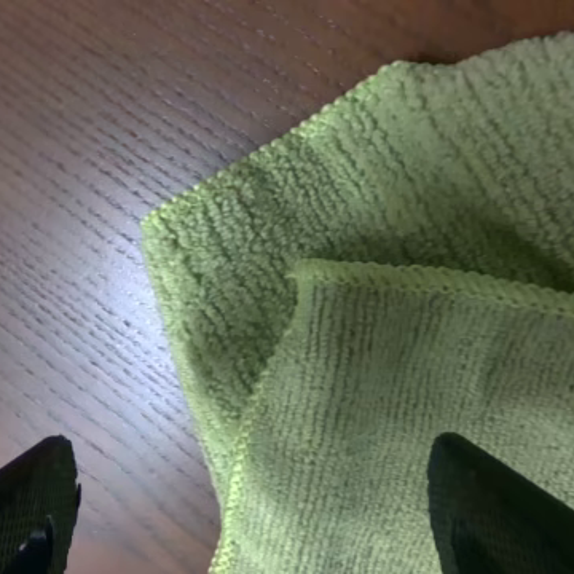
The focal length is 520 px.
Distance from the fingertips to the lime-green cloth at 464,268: 6 centimetres.
